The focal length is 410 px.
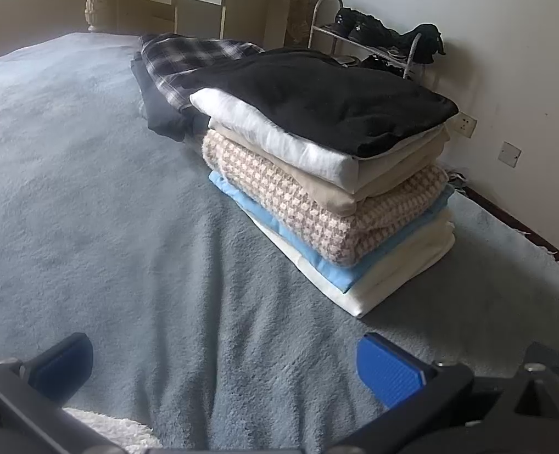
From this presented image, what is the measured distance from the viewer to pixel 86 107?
75.4cm

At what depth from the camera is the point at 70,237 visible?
493 mm

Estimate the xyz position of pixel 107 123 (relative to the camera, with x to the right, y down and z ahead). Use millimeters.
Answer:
(-319, -200, 717)

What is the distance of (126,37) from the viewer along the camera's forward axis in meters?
1.112

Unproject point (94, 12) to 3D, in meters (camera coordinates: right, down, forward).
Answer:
(-0.620, -0.759, 1.197)

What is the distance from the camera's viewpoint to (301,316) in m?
0.420

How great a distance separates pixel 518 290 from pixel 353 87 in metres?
0.345

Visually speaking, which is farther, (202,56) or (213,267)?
(202,56)

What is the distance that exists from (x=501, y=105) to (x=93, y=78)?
1.428 metres

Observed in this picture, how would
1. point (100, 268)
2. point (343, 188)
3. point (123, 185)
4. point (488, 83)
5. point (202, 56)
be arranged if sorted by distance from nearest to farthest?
point (343, 188)
point (100, 268)
point (123, 185)
point (202, 56)
point (488, 83)

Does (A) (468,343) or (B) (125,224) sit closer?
(A) (468,343)

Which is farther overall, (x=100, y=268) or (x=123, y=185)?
(x=123, y=185)

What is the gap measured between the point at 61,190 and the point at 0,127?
291 mm

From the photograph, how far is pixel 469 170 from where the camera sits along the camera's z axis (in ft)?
5.363

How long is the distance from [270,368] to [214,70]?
1.262 feet

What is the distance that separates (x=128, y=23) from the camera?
175.8cm

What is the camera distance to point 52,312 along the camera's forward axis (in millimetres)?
407

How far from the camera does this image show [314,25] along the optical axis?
1.524 meters

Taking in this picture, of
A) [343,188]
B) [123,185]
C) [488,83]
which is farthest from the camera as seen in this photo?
[488,83]

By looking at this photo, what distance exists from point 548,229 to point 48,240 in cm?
181.1

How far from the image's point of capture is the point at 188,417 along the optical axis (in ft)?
1.078

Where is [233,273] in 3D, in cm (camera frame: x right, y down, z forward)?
(-5.2, 5.3, 46.3)

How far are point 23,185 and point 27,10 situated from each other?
1473 mm
